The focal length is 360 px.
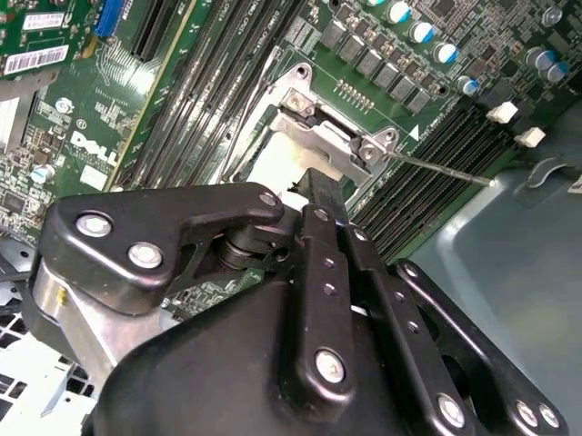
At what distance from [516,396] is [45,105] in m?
0.230

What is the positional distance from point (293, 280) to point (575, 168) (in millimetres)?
151

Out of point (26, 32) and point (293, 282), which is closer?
point (293, 282)

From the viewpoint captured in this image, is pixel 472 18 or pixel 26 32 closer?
pixel 26 32

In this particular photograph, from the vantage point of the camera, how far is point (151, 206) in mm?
83

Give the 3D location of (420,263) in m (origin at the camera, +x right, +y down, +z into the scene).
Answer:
(0.079, 0.029, 0.216)

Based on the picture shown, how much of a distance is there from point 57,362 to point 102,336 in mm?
246

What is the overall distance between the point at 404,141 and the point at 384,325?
0.129 m

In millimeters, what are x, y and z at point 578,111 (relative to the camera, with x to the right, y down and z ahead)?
(140, -51, 172)

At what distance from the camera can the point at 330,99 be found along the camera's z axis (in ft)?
0.589

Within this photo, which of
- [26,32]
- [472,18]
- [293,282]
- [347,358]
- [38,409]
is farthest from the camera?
[38,409]

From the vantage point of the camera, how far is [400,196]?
0.201m

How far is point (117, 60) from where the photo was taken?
173mm

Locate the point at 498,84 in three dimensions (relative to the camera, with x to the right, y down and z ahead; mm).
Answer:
(97, -61, 166)

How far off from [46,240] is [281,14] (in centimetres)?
13.9

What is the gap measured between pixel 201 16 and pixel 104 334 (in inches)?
5.32

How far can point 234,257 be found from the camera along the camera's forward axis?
10.9 centimetres

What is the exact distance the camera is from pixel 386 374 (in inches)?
2.98

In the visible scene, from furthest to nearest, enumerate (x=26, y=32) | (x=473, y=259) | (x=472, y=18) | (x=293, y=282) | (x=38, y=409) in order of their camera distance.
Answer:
(x=38, y=409), (x=473, y=259), (x=472, y=18), (x=26, y=32), (x=293, y=282)

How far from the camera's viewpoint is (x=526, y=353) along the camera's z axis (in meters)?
0.139

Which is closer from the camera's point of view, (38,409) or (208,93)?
(208,93)

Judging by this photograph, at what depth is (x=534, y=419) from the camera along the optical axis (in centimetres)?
8.0

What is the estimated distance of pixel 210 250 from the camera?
0.110 meters
